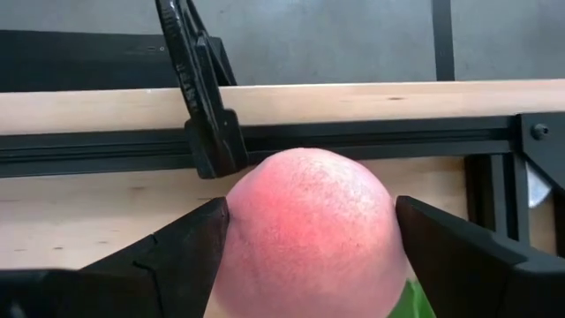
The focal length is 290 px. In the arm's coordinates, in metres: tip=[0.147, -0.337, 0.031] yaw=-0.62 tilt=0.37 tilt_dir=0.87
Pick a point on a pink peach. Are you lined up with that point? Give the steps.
Pink peach: at (311, 234)
Where the gripper would land: (315, 207)
Error right in the picture ≈ -0.005 m
Error up in the picture ≈ -0.006 m
Picture right, in the arm's axes = (cos(yaw), sin(yaw)) = (cos(-0.62), sin(-0.62)) = (0.814, -0.581)
Picture up, in the arm's axes = (-sin(yaw), cos(yaw)) = (0.581, 0.814)
Move = error right * picture right + error up * picture up = -0.005 * (0.814, -0.581) + (-0.006) * (0.581, 0.814) = (-0.008, -0.002) m
Goal = tip + move = (0.147, -0.337) + (-0.008, -0.002) = (0.139, -0.339) m
Length of the move = sqrt((-0.008)^2 + (-0.002)^2) = 0.008 m
Lined up (within 0.02 m)? 0.008 < 0.02, so yes
